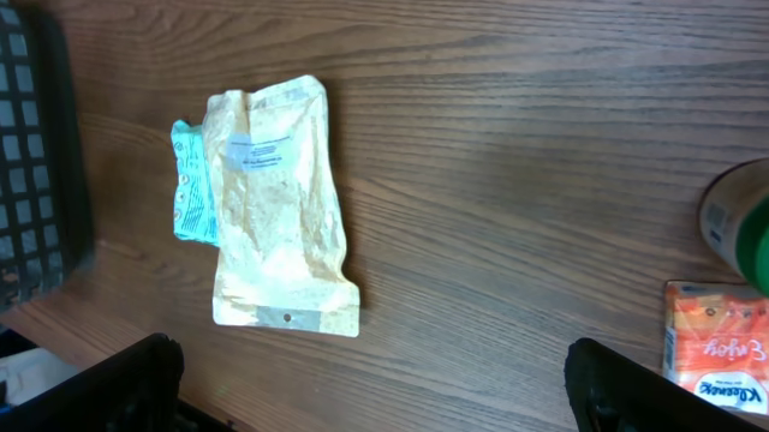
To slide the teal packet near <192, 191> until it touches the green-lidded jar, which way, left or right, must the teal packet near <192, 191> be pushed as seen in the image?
right
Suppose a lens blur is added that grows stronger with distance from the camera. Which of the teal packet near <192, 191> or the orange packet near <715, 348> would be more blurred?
the teal packet
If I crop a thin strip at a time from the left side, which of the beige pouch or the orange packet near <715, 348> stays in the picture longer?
the orange packet
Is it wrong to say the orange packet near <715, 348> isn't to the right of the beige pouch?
yes
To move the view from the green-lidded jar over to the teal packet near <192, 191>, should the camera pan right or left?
left
